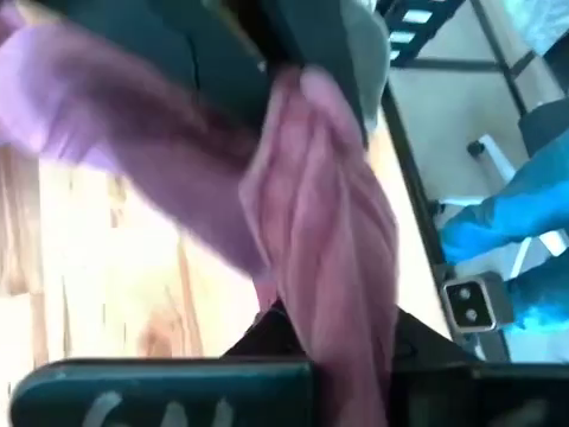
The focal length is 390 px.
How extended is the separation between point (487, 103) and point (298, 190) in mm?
2208

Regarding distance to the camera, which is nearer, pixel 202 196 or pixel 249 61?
pixel 249 61

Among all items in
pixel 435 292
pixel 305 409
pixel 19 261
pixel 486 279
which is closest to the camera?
pixel 305 409

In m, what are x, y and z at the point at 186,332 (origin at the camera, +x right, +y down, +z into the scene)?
(-0.072, 0.088, 0.284)

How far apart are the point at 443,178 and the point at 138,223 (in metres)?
1.600

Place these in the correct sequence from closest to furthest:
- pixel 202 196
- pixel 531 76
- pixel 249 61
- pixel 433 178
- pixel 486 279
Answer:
pixel 249 61
pixel 202 196
pixel 486 279
pixel 433 178
pixel 531 76

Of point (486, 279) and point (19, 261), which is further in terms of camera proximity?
point (486, 279)

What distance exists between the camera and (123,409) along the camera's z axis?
0.121ft

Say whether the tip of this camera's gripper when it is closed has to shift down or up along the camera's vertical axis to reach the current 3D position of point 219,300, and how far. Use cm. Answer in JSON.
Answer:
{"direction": "down", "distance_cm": 4.7}

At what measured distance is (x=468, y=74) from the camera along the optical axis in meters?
1.970

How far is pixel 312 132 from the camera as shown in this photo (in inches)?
2.99

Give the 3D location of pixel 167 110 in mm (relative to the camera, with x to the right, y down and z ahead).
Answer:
(-30, -26, 99)

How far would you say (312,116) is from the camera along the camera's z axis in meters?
0.077

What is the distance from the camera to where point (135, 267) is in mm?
288

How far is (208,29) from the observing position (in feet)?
0.219

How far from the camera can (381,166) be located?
0.393m

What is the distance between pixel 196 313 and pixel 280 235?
0.779ft

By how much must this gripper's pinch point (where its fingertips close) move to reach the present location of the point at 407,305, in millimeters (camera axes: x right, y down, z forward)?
(99, 64, 240)

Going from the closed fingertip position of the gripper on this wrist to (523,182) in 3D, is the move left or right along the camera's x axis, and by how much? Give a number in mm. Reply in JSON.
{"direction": "right", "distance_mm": 484}

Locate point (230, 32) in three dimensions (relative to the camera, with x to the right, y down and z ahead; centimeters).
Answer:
(-0.9, -3.2, 6.8)

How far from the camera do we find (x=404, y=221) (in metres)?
0.378

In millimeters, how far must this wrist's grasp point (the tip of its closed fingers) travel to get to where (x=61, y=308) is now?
233

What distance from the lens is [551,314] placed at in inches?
29.19

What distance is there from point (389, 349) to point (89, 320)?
10.31 inches

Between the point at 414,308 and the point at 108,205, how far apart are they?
276 millimetres

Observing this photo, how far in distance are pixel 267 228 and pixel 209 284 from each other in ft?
0.778

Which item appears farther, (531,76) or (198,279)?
(531,76)
